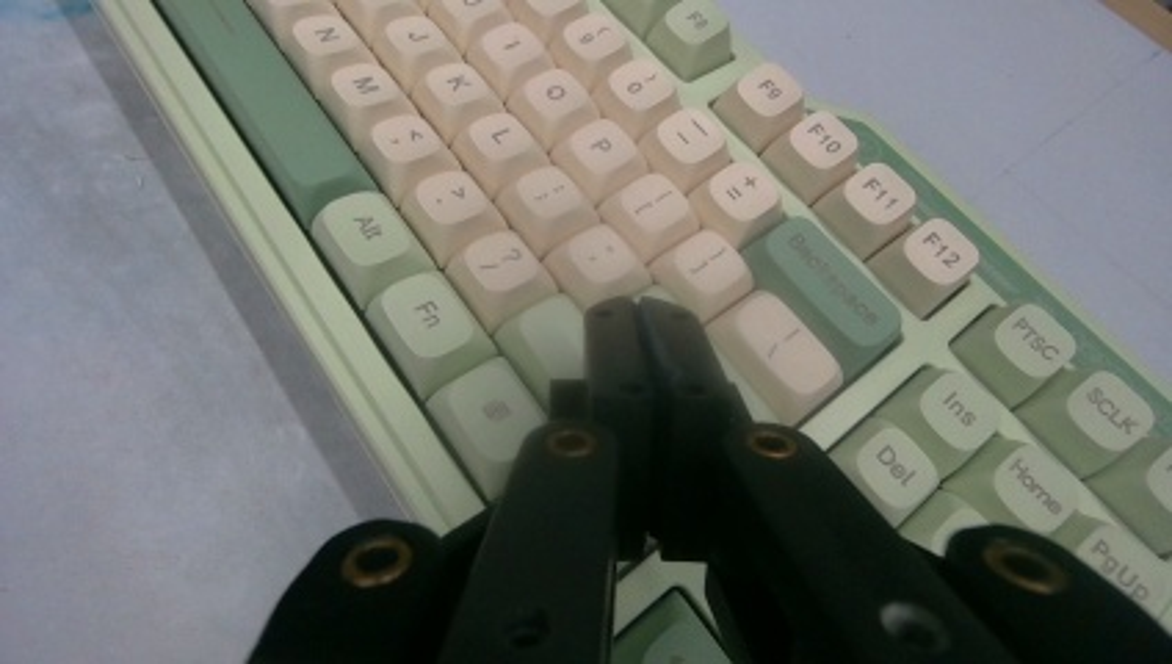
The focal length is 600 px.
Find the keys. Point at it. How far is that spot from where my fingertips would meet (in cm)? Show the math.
Where the fingertips would meet: at (632, 367), depth ≈ 11.2 cm
Keys: at (609, 261), depth ≈ 12.7 cm
Ahead = object depth - fingertip depth = 12.7 - 11.2 = 1.5 cm
Right of the fingertips ≈ -0.4 cm
Down from the fingertips ≈ -2.1 cm
Straight-line distance = √(ahead² + right² + down²) = √(1.5² + (-0.4)² + (-2.1)²) = 2.6 cm
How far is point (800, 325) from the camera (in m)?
0.126
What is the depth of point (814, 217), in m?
0.145
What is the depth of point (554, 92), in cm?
14.6
